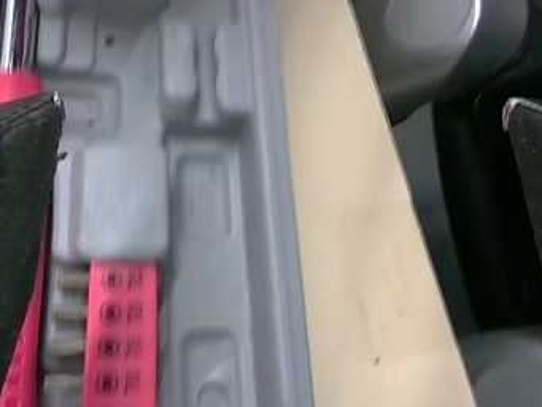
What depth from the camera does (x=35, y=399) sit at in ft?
0.450

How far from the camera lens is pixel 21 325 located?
82 mm

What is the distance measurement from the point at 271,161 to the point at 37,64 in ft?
0.224

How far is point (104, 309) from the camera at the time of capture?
139 mm

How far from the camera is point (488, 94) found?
0.417 m

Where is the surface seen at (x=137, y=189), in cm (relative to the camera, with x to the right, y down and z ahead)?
(-3.3, -0.3, 15.3)

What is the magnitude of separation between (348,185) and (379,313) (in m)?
0.038

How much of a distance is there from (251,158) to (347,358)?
57mm

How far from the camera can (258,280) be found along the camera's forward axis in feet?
0.512

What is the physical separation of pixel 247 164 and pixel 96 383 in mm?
66

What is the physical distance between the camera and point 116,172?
0.503 feet

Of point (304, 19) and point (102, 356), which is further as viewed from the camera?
point (304, 19)

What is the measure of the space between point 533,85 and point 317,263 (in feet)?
0.917

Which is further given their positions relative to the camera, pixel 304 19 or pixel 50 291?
pixel 304 19

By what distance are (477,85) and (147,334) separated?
1.125 ft

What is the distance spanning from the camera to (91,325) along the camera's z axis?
139mm

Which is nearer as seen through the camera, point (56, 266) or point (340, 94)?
point (56, 266)

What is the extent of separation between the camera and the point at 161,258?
14.7cm

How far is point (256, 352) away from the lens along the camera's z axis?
5.94 inches

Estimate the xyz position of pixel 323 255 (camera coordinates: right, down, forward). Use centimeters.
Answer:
(1.4, 1.4, 17.3)

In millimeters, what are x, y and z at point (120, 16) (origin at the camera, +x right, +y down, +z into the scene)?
(-44, -55, 178)
